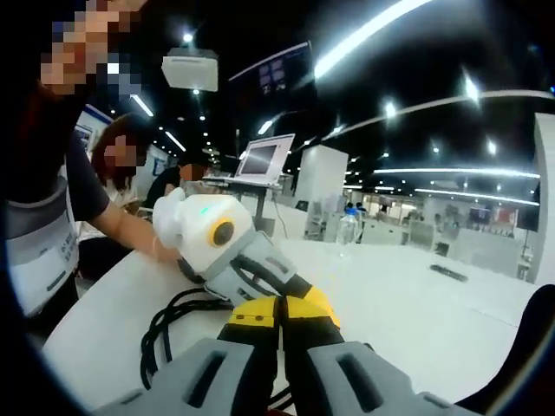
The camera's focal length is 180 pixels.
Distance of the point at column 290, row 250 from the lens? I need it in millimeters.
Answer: 494
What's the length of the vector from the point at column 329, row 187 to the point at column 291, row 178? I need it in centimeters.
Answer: 125.9
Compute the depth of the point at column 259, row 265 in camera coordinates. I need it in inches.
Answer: 6.9
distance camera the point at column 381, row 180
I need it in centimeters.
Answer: 520.3
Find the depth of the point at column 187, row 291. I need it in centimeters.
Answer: 18.2
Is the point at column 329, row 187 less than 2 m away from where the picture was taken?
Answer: nope
